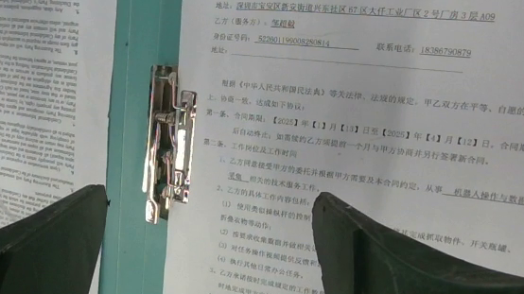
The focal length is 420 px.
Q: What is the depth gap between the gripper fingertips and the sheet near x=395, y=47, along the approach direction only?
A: 9.5 cm
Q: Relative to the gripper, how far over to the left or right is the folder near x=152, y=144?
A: 4.4 cm left
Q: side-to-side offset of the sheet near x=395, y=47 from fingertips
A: 9.0 cm right
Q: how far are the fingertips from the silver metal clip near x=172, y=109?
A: 11.6 cm
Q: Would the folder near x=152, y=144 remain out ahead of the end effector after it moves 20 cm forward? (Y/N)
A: N
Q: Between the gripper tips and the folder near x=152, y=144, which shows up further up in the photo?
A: the folder near x=152, y=144
